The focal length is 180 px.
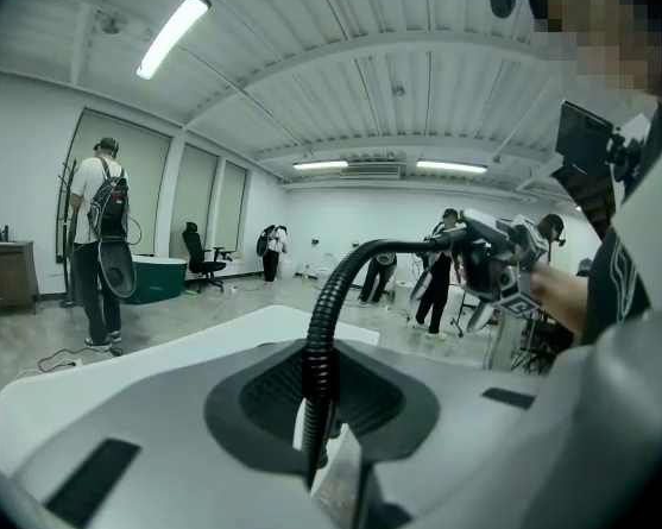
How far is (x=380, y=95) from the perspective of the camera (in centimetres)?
157.1

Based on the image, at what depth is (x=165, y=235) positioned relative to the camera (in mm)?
2152

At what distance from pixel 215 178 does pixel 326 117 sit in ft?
7.640

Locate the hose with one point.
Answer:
[327,303]

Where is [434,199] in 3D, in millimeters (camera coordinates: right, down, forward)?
(2282, -1397, 3504)

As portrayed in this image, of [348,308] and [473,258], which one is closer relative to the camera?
[473,258]

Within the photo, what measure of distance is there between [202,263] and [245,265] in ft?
4.171

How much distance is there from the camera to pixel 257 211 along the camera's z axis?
12.654ft

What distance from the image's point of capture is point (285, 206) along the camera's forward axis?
4687mm

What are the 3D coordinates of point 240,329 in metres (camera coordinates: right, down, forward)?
(-0.473, 0.354, 0.862)

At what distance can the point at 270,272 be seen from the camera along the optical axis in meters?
3.734

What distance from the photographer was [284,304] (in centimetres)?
263.6

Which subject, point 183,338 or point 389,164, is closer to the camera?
point 183,338

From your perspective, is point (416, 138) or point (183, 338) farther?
point (416, 138)

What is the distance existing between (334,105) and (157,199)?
2.996 metres

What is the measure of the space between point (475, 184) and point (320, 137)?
10.789ft

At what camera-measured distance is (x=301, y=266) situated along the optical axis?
185.28 inches

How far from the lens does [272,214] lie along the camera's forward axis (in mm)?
4319
